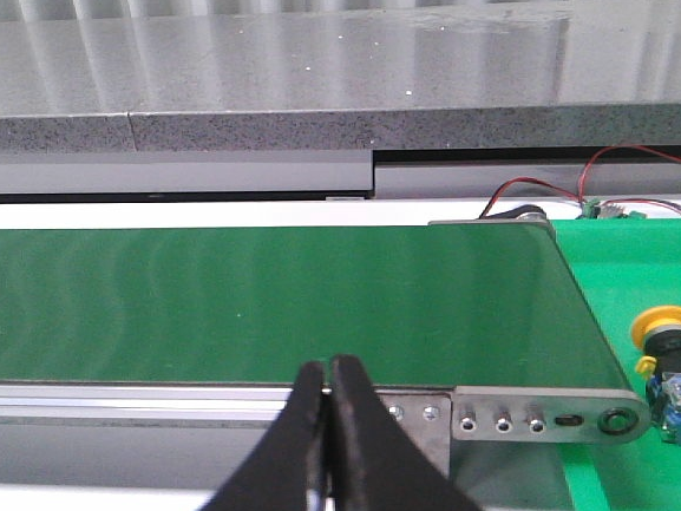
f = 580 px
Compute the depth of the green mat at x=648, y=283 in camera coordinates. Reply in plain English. The estimated depth of the green mat at x=648, y=283 from the camera is 430 millimetres.
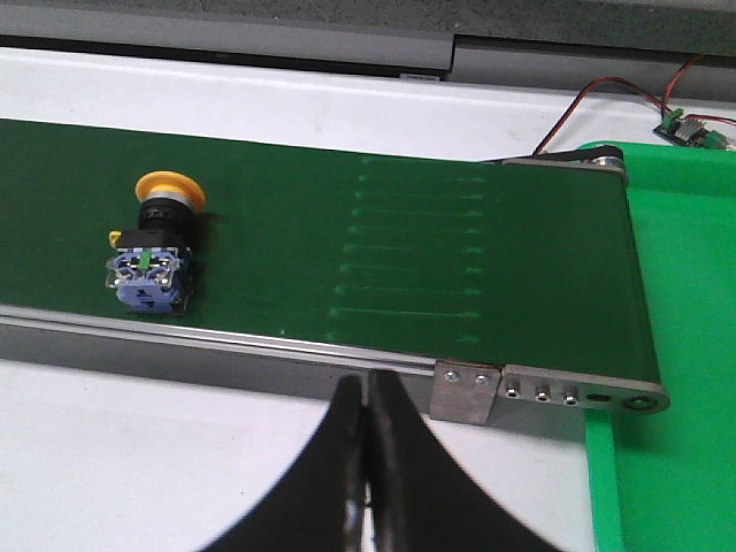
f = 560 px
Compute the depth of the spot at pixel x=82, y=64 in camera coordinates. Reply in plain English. The estimated depth of the spot at pixel x=82, y=64 from the camera is 563 millimetres.
